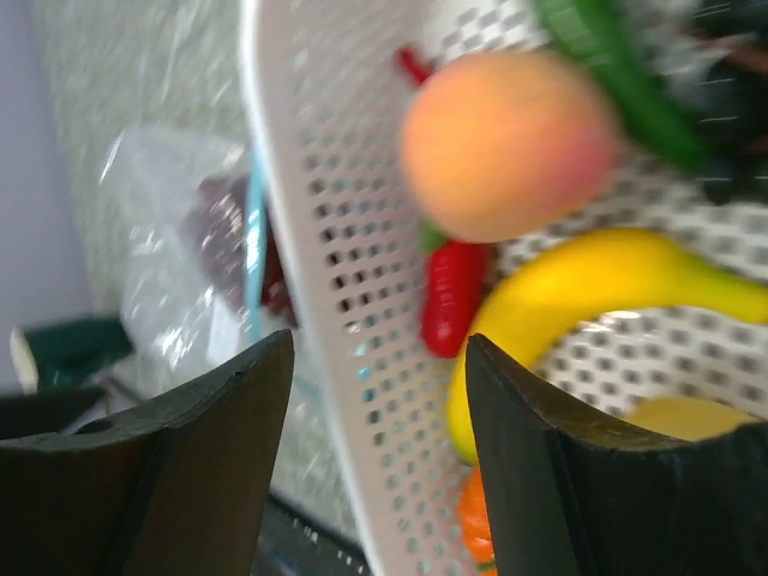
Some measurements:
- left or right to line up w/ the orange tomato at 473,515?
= right
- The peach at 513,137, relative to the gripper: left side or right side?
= right
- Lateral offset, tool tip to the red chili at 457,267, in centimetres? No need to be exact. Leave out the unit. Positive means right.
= 4
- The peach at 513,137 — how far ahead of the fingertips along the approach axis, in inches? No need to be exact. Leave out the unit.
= 2
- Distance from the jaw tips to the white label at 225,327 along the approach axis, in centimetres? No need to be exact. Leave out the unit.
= 17
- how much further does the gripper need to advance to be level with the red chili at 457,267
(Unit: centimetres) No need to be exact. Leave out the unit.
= 7
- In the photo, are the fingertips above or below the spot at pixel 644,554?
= above
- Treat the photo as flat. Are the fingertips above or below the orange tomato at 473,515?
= above
